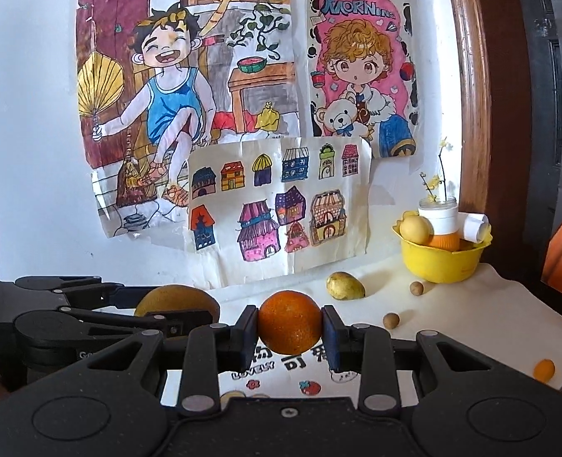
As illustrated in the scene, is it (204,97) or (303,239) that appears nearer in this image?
(204,97)

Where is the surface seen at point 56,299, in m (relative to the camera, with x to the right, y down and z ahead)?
(-0.155, 0.047, 0.170)

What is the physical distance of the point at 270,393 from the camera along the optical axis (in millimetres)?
380

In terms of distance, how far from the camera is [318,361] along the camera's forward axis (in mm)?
430

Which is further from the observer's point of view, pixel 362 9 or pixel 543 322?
pixel 362 9

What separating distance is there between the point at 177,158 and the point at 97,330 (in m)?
0.389

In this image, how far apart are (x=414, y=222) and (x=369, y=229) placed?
135 millimetres

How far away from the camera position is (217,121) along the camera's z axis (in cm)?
49.2

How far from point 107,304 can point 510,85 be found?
819 millimetres

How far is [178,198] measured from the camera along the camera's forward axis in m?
0.510

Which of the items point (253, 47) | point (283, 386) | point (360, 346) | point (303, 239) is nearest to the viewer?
point (360, 346)

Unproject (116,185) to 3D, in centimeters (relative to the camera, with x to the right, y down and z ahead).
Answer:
(-27.3, -7.3, 46.3)

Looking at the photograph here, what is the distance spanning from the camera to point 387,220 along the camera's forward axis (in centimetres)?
67.1

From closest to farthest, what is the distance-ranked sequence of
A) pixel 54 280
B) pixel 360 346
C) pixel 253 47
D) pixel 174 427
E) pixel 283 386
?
pixel 174 427 < pixel 360 346 < pixel 54 280 < pixel 283 386 < pixel 253 47

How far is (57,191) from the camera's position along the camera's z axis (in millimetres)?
428

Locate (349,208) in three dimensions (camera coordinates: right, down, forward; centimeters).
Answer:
(13.9, -4.0, 62.1)

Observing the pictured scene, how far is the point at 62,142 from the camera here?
0.407 metres

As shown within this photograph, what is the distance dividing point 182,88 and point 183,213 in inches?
8.41

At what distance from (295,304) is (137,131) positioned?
43.9cm

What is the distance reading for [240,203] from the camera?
0.544 m

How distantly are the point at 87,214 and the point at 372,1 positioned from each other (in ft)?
2.227

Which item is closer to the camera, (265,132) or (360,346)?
(360,346)

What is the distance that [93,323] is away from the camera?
0.150 m
